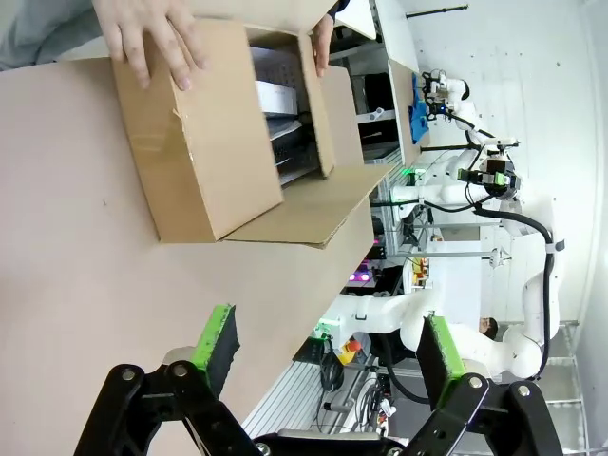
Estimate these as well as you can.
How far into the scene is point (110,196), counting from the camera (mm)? 352 millimeters
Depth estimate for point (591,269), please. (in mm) 2830 millimeters
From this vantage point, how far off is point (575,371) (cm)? 285.7 centimeters
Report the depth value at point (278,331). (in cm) 65.3 centimeters
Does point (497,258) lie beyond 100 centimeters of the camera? yep
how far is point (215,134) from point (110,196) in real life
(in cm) 14.2 centimeters
